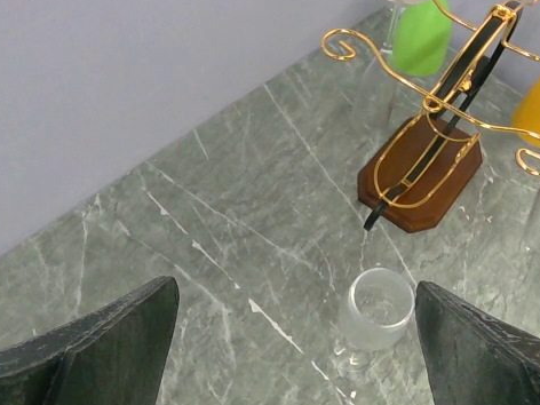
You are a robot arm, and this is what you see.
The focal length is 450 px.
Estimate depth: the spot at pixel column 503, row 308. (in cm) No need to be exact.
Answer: 57cm.
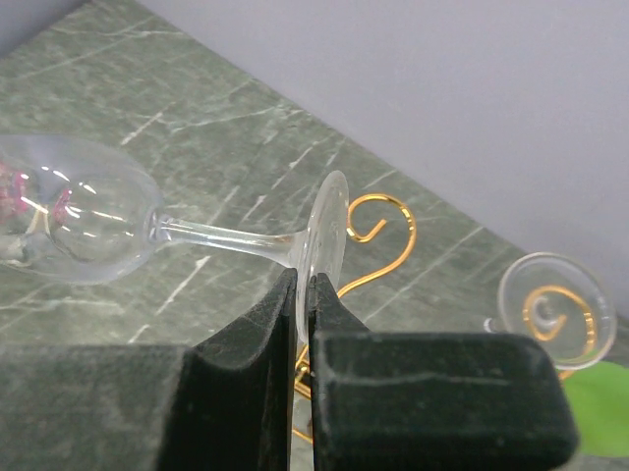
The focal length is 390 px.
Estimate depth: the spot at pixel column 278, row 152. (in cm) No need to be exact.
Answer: 58cm.
